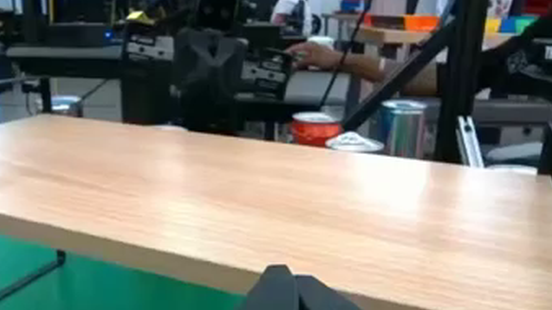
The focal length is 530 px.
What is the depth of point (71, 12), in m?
1.471
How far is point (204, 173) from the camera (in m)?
0.314
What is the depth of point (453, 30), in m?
0.727
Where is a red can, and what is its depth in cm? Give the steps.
Location: (316, 126)
Endpoints: (291, 129), (340, 129)
Apparent size = 340 − 291 = 49 px
Actual size ≈ 5.6 cm
Distance = focal length × actual size / apparent size = 530 × 5.6 / 49 = 60.6 cm
